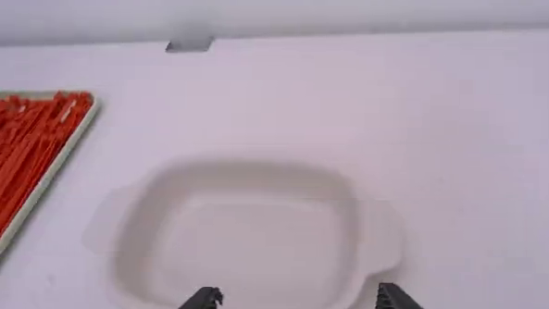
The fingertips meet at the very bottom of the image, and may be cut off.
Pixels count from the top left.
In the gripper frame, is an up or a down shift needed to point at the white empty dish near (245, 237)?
In gripper coordinates, pointing straight at the white empty dish near (245, 237) requires the gripper to move down.

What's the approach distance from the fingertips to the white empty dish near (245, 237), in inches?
For the fingertips to be even with the white empty dish near (245, 237), the arm must advance 7.3 inches.

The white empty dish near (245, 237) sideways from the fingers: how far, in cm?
In the left-right direction, the white empty dish near (245, 237) is displaced from the claw by 4.6 centimeters to the left.

